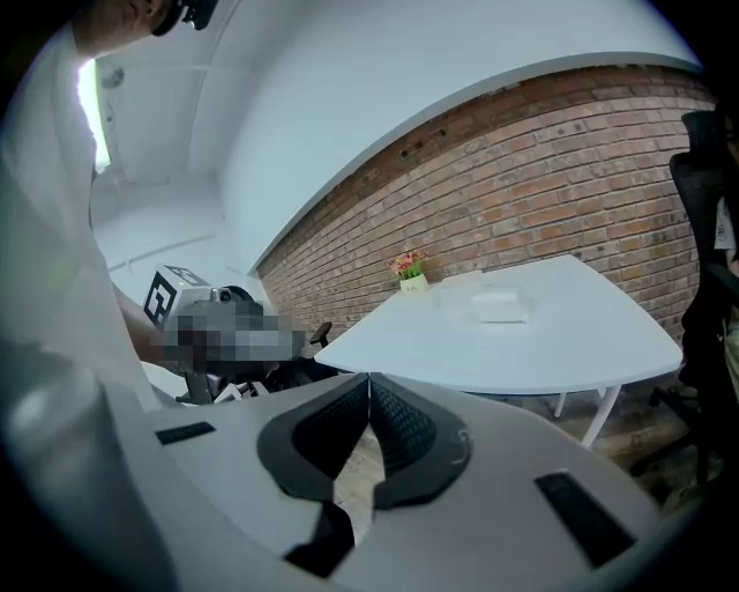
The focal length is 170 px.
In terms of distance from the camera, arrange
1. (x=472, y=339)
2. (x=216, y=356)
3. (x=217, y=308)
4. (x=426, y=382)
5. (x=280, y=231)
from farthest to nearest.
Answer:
(x=280, y=231), (x=472, y=339), (x=426, y=382), (x=217, y=308), (x=216, y=356)

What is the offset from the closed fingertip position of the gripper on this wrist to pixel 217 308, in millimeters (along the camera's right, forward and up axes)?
(-174, 61, 36)

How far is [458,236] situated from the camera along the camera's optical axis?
2.251 ft

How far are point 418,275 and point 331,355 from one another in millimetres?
491

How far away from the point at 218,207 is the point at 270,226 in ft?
5.399

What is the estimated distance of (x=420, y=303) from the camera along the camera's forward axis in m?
0.633

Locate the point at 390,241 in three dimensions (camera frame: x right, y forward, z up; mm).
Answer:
(104, 887, 276)

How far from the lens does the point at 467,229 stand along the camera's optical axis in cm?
65.5

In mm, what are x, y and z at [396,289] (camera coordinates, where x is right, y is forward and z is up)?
(146, 983, 25)

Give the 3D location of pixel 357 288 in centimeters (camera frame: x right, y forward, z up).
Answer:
(-9.1, 116.0, 3.7)

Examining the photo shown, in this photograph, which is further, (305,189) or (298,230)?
(298,230)

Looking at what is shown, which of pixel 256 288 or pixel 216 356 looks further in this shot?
pixel 256 288

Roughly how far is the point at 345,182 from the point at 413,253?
59.9 cm

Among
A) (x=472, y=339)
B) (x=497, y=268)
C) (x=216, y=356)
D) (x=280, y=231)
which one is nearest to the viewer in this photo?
(x=216, y=356)

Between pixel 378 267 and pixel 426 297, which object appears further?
pixel 378 267

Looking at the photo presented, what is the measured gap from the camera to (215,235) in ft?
6.078

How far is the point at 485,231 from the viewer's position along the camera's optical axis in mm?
614

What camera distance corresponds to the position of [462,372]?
0.251 meters

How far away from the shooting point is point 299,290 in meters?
1.637

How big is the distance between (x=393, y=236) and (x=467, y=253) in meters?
0.372

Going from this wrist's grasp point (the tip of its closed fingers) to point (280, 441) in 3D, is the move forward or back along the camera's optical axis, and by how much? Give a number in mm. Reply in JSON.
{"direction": "back", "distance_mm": 66}

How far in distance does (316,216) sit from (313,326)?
108.6cm

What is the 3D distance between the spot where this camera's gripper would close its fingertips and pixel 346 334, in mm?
516

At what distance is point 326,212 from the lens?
1.066 meters

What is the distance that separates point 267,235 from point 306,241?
42.9 cm

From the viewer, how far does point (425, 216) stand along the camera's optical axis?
736 millimetres

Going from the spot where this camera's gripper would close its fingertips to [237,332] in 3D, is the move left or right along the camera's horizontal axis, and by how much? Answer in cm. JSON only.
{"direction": "left", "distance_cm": 12.7}
